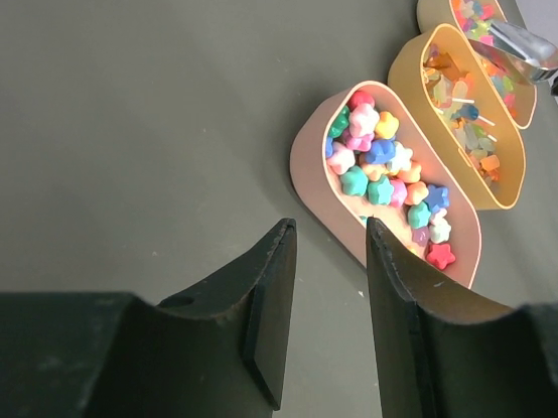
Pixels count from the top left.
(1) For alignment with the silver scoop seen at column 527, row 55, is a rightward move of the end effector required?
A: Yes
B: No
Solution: A
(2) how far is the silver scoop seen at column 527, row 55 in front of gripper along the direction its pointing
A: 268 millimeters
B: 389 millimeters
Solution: A
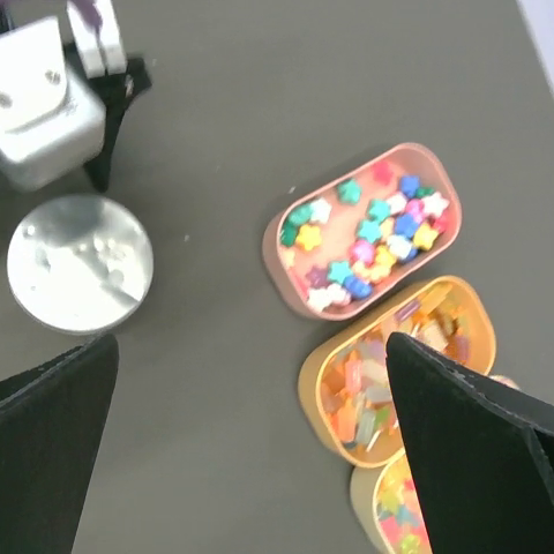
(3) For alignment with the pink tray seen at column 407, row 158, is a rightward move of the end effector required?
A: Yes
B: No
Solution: A
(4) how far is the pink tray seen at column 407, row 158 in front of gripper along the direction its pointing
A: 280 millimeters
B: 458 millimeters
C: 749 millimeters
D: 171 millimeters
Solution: A
